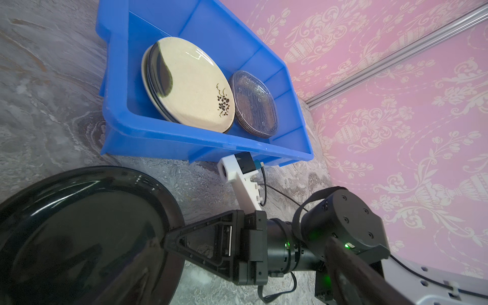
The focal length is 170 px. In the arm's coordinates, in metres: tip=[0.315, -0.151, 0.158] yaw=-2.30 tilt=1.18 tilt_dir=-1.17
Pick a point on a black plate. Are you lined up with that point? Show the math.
Black plate: at (85, 226)
Spot straight below the gripper: (144, 250)
Gap right in the image ≈ -0.058 m
Gap up in the image ≈ 0.017 m
Image right, in the arm's axes = (cos(yaw), sin(yaw)) = (cos(-2.30), sin(-2.30)) = (-0.666, -0.746)
Image up, in the arm's axes = (-sin(yaw), cos(yaw)) = (0.746, -0.666)
Move = gap right · image right + gap up · image up = -0.058 · (-0.666, -0.746) + 0.017 · (0.746, -0.666) = (0.051, 0.032) m
New position = tip + move = (0.315, -0.151) + (0.051, 0.032) = (0.366, -0.119) m
Distance to move = √(0.051² + 0.032²) = 0.060 m
Lined up (within 0.02 m)? 0.060 ≥ 0.02, so no
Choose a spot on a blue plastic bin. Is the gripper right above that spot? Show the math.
Blue plastic bin: at (126, 113)
Spot straight below the gripper: (144, 250)
Gap right in the image ≈ -0.069 m
Gap up in the image ≈ 0.077 m
Image right, in the arm's axes = (cos(yaw), sin(yaw)) = (cos(-2.30), sin(-2.30)) = (-0.666, -0.746)
Image up, in the arm's axes = (-sin(yaw), cos(yaw)) = (0.746, -0.666)
Move = gap right · image right + gap up · image up = -0.069 · (-0.666, -0.746) + 0.077 · (0.746, -0.666) = (0.103, 0.000) m
New position = tip + move = (0.315, -0.151) + (0.103, 0.000) = (0.418, -0.151) m
Distance to move = √(0.103² + 0.000²) = 0.103 m
Lined up (within 0.02 m)? 0.103 ≥ 0.02, so no
